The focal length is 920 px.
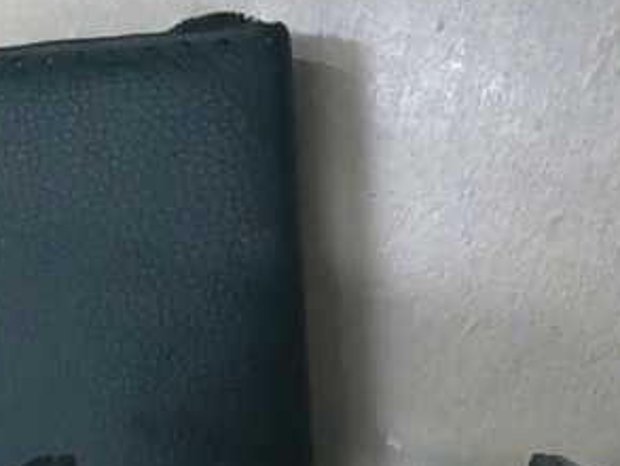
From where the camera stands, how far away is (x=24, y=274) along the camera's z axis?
0.569 ft

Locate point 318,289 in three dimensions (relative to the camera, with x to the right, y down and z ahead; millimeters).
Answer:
(2, 11, 182)

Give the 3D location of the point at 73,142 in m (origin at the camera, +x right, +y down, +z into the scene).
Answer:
(-0.043, -0.016, 0.169)

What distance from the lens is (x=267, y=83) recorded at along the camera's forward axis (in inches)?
6.29

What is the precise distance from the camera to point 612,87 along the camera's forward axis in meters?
0.15

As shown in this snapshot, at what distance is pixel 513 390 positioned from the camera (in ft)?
0.54

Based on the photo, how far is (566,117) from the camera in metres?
0.16

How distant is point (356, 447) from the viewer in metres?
0.18

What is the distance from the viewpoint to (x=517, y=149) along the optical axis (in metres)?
0.16

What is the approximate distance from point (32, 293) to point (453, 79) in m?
0.09

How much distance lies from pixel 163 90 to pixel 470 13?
5.5 centimetres

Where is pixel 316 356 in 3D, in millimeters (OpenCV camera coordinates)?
(1, 25, 183)

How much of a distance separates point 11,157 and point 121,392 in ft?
0.16

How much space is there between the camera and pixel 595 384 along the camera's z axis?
0.517 feet

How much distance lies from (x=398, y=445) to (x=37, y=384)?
0.07 metres

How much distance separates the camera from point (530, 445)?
16.4 cm

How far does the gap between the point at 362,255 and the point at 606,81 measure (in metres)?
0.05

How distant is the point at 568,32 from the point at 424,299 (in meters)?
0.05
